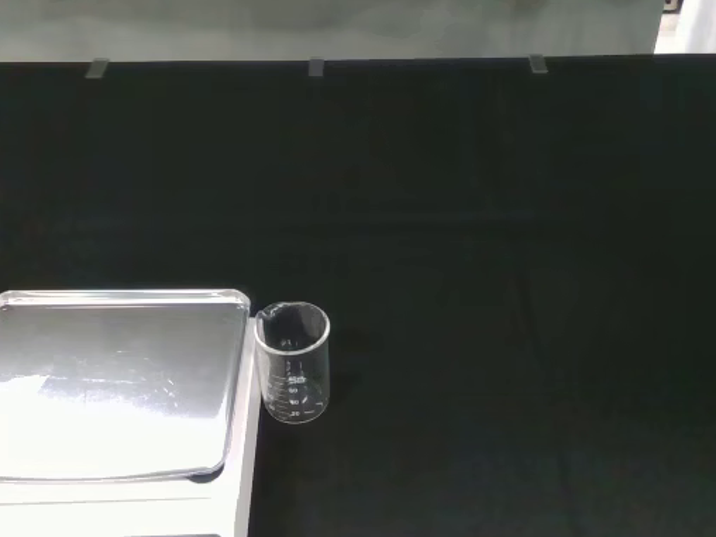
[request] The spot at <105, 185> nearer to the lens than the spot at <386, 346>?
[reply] No.
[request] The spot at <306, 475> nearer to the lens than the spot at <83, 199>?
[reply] Yes.
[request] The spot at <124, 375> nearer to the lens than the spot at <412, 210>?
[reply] Yes.
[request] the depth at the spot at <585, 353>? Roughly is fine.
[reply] Approx. 68 cm.
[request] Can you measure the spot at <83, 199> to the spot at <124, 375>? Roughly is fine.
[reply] Approx. 32 cm.
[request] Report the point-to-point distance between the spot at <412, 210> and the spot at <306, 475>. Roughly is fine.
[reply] Approx. 31 cm.
